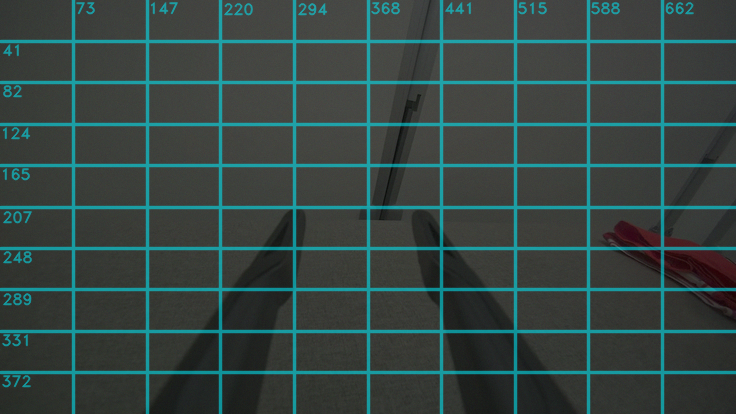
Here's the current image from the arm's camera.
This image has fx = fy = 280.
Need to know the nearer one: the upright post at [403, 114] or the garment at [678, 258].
The garment.
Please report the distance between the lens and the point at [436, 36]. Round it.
55 centimetres.
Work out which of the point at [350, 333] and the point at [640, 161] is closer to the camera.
The point at [350, 333].
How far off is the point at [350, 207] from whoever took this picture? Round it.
67 centimetres.
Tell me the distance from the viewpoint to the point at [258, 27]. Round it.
47 centimetres.
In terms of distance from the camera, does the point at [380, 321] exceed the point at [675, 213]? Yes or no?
No.
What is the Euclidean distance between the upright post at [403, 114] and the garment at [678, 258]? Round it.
49 centimetres.
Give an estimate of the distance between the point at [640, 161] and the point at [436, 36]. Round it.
77 centimetres.
